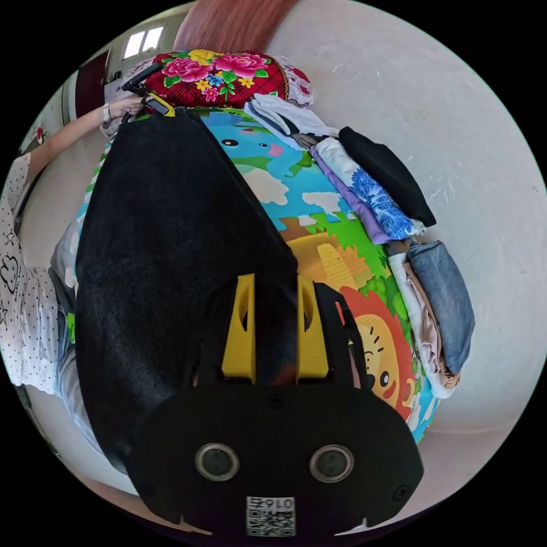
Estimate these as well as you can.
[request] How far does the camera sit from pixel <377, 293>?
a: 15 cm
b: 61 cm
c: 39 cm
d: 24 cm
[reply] c: 39 cm
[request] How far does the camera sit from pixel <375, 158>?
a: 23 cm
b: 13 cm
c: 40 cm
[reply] c: 40 cm
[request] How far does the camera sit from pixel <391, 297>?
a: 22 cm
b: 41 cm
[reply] b: 41 cm
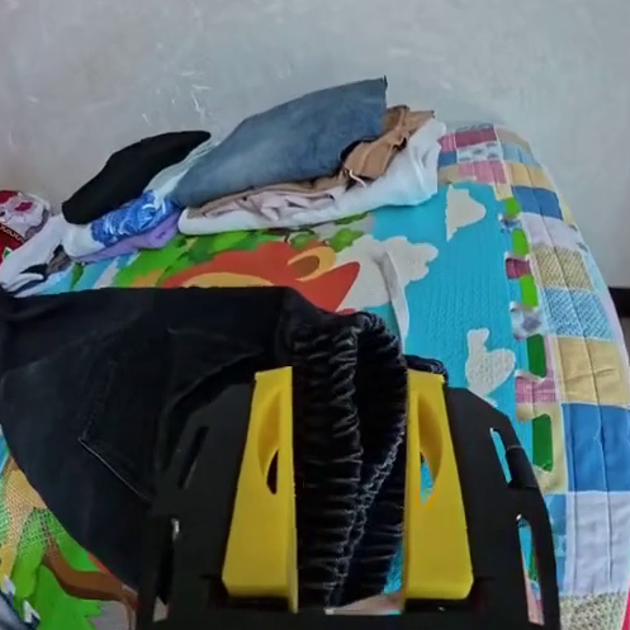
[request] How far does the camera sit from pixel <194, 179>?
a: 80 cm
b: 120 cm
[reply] a: 80 cm
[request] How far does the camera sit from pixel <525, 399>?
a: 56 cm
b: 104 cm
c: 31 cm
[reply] c: 31 cm
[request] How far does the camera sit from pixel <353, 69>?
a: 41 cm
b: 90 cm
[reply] b: 90 cm
